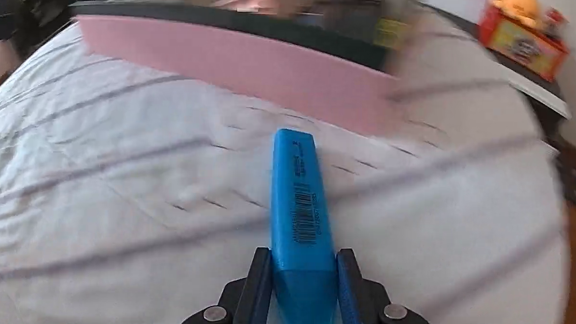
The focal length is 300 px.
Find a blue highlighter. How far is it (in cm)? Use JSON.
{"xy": [300, 201], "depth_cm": 12.5}
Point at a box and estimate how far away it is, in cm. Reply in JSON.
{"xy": [236, 57], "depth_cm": 15.2}
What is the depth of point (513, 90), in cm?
20.4
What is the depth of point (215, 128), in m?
0.17
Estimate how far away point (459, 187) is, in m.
0.15
